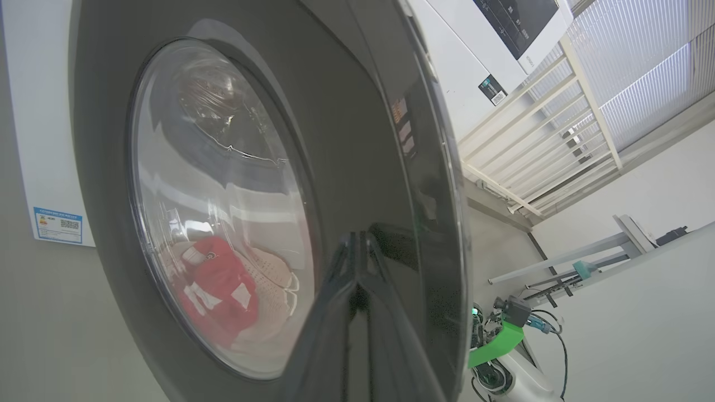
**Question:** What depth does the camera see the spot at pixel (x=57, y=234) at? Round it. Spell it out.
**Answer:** Forty centimetres.

